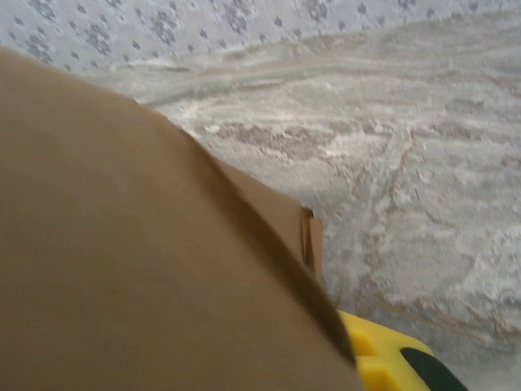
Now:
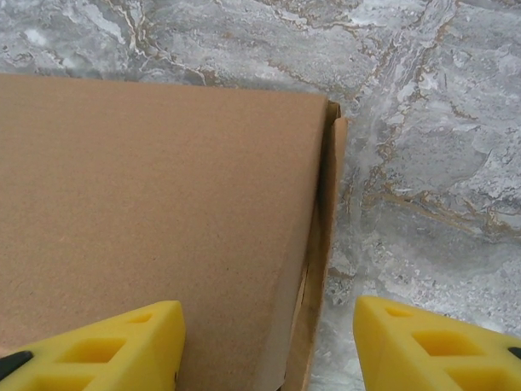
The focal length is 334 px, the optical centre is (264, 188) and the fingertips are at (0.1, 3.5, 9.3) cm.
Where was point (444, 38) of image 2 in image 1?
[408, 162]
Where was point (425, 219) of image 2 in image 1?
[428, 329]
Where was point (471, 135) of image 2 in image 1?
[453, 239]
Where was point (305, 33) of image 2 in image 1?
[287, 164]
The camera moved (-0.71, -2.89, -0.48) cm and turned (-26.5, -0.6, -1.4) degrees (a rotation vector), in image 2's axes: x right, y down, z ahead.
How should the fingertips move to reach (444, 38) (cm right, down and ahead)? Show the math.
Same point in image 1: (408, 162)
Lens distortion: small
With the camera's turn undone = (408, 162) rotated by (26.5, 0.6, 1.4) degrees = (438, -8)
Parallax in y = -8 - 38 = -46 px
Pixels from centre = -8 - 188 = -196 px
Depth = (focal length * move down - pixels from centre * move ahead) / parallax = (334 * (-2.89) - (-196) * (-0.48)) / (-46) = (-965.26 - 94.08) / (-46) = -1059.34 / (-46) = 23.0 cm
Right of the camera ≈ 12.6 cm
Down from the camera ≈ -10.4 cm
From the fingertips = (right, down, depth) - fingertips = (12.6, -10.4, 23.0) - (0.1, 3.5, 9.3) = (12.5, -13.9, 13.7) cm
If I closed now, would that point be between the fingertips? no
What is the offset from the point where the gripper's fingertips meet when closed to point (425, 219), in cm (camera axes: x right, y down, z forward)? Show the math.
Same point in image 1: (428, 329)
Lens distortion: small
With the camera's turn undone = (428, 329) rotated by (26.5, 0.6, 1.4) degrees = (418, 171)
Parallax in y = 171 - 219 = -48 px
Pixels from centre = 171 - 188 = -17 px
Depth = (focal length * move down - pixels from centre * move ahead) / parallax = (334 * (-2.89) - (-17) * (-0.48)) / (-48) = (-965.26 - 8.16) / (-48) = -973.42 / (-48) = 20.3 cm
Right of the camera = (x - centre x) * depth / focal length = (425 - 264) * 20.3 / 334 = 9.8 cm
Down from the camera = (y - centre y) * depth / focal length = (219 - 188) * 20.3 / 334 = 1.9 cm
From the fingertips = (right, down, depth) - fingertips = (9.8, 1.9, 20.3) - (0.1, 3.5, 9.3) = (9.7, -1.6, 11.0) cm
If I closed now, would that point be between the fingertips? no
